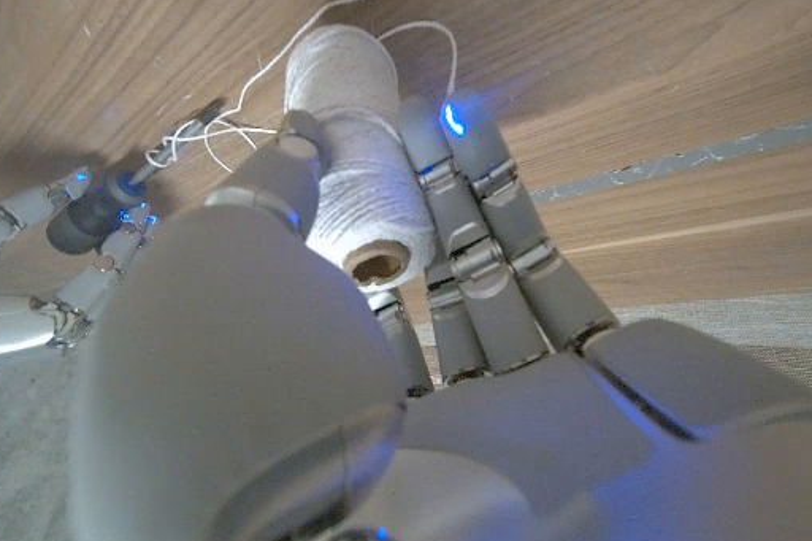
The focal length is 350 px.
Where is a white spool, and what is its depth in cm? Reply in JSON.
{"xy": [373, 232], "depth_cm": 11.1}
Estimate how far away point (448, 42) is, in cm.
18.5
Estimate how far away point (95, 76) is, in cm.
22.8
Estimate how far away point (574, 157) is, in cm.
24.7
